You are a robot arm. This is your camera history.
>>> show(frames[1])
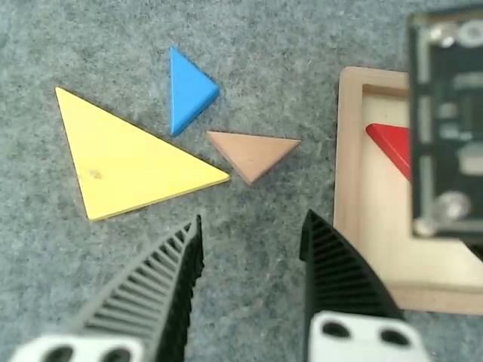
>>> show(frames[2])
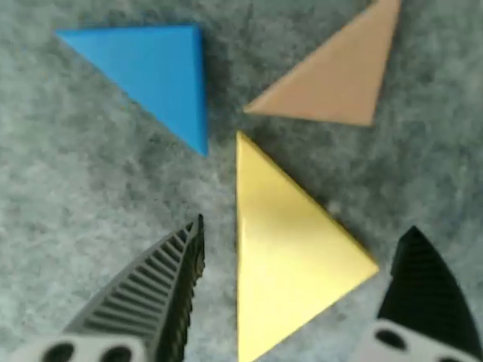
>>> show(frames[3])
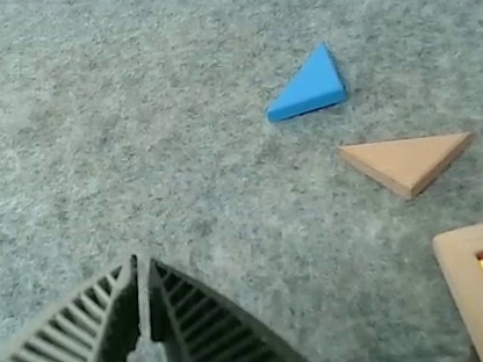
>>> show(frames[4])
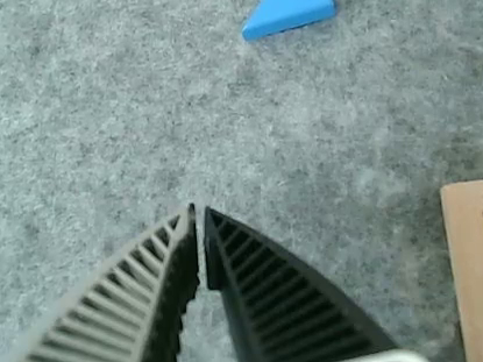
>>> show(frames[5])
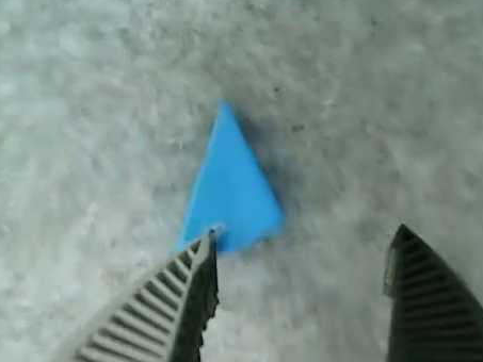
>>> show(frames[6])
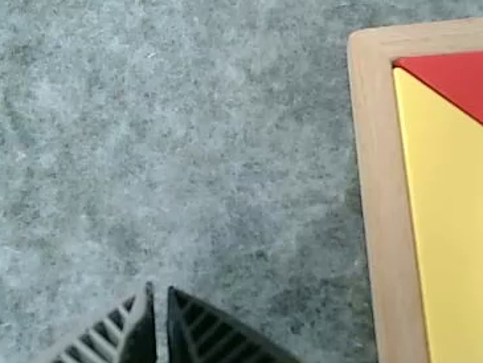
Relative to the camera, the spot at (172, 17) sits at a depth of 0.16 m.
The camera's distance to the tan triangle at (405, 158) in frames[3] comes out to 0.21 m.
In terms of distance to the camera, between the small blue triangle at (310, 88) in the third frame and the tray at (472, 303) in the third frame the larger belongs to the small blue triangle.
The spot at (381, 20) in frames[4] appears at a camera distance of 0.17 m.
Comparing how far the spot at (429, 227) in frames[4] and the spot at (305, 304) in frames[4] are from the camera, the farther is the spot at (429, 227) in frames[4].
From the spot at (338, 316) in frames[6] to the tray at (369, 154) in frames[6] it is 0.04 m.
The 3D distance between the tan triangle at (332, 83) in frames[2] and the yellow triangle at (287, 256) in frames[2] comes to 0.07 m.
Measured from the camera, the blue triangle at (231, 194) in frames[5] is 0.12 m away.
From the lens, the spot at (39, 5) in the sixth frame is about 0.17 m away.
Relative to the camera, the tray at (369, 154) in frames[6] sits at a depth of 0.14 m.
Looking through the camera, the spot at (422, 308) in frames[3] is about 0.19 m away.
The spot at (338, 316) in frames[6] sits 0.14 m from the camera.
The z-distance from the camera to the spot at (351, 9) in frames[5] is 0.12 m.
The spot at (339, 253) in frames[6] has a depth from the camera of 0.14 m.
